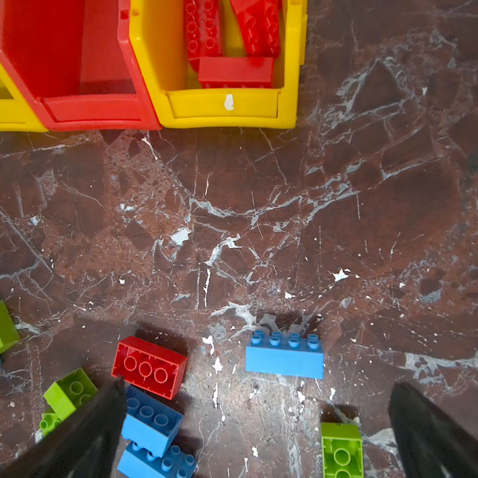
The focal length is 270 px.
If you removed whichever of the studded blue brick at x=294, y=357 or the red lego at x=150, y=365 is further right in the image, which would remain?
the red lego
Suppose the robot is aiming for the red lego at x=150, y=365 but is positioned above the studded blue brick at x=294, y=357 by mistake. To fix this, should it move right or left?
left
